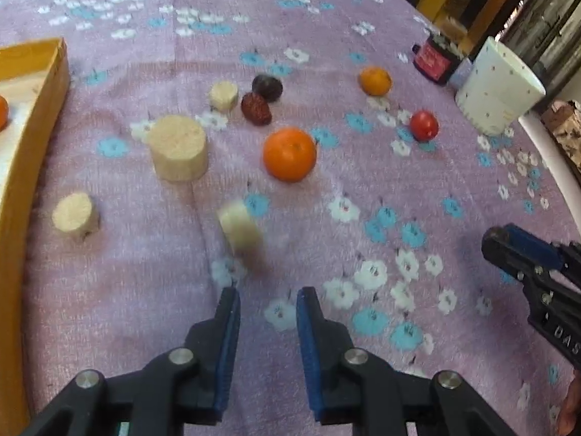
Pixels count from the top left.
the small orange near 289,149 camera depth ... 19.2 centimetres.
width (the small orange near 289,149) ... 3.4 centimetres.
